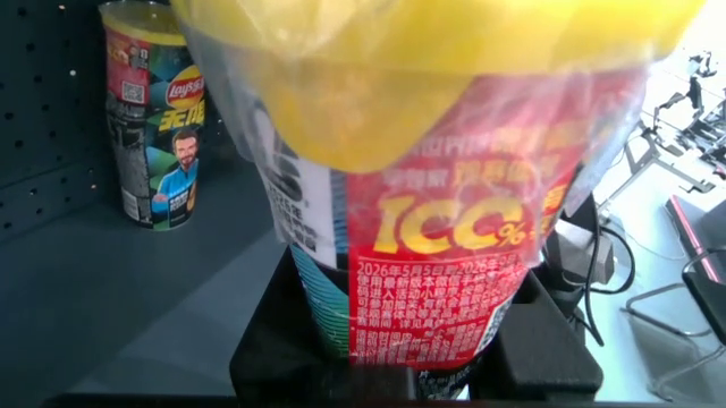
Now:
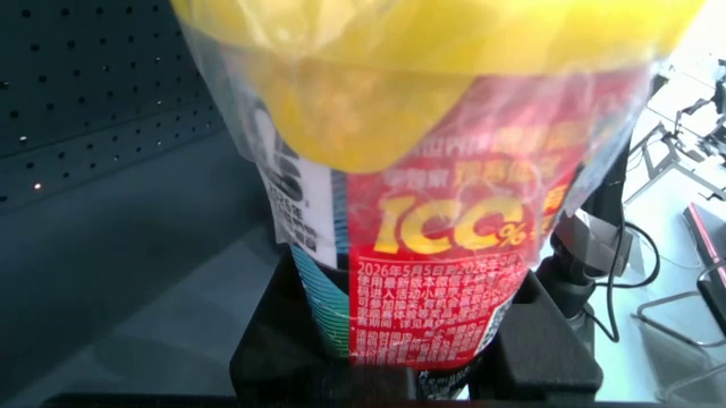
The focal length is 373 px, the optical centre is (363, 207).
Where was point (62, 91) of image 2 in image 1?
[31, 127]
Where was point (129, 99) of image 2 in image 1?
[103, 129]
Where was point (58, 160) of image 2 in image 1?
[30, 196]
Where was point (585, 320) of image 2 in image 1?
[576, 324]
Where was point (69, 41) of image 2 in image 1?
[36, 77]
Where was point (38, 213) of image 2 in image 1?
[10, 253]
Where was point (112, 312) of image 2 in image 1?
[92, 354]
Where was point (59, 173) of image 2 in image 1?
[32, 210]
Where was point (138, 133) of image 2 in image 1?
[115, 162]
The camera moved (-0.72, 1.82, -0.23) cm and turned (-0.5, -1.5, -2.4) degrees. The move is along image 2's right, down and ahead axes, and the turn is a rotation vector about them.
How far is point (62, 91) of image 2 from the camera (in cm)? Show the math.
Match in image 1: (31, 127)
Lens distortion: small
Without the rotation = (31, 127) rotated by (0.5, 1.5, 2.4) degrees = (51, 112)
Shift in y = 112 - 91 = 21 px
Pixels from centre = 112 - 207 = -95 px
Depth = (focal length × move down - pixels from centre × move ahead) / shift = (373 × 1.82 - (-95) × (-0.23)) / 21 = (678.86 - 21.85) / 21 = 657.01 / 21 = 31.3 cm
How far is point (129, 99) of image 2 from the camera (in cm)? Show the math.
Match in image 1: (103, 129)
Lens distortion: small
Without the rotation = (103, 129) rotated by (0.5, 1.5, 2.4) degrees = (120, 117)
Shift in y = 117 - 99 = 18 px
Pixels from centre = 117 - 207 = -90 px
Depth = (focal length × move down - pixels from centre × move ahead) / shift = (373 × 1.82 - (-90) × (-0.23)) / 18 = (678.86 - 20.7) / 18 = 658.16 / 18 = 36.6 cm
